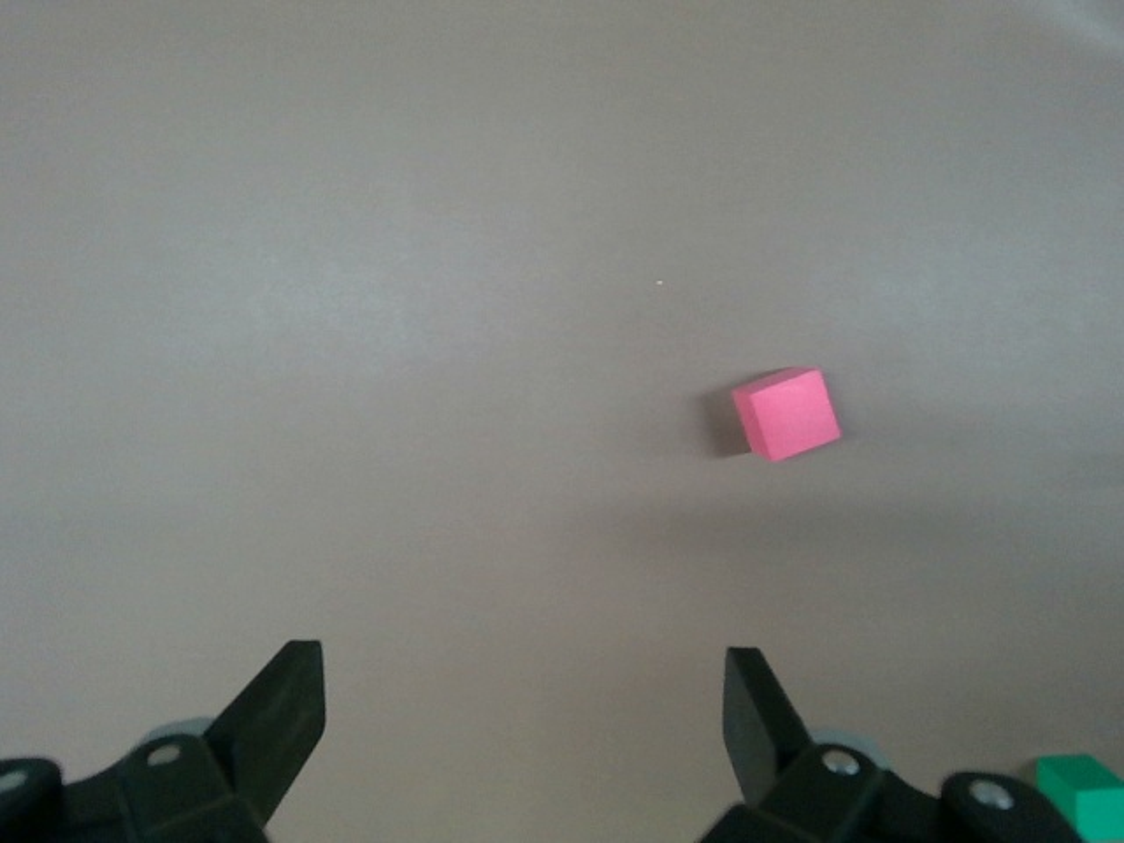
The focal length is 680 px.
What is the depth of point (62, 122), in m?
0.574
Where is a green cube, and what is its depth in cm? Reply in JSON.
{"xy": [1086, 791], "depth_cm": 59.5}
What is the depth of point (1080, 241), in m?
0.588
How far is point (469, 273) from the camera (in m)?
0.589
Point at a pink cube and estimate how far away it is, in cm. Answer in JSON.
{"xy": [785, 411], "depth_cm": 54.5}
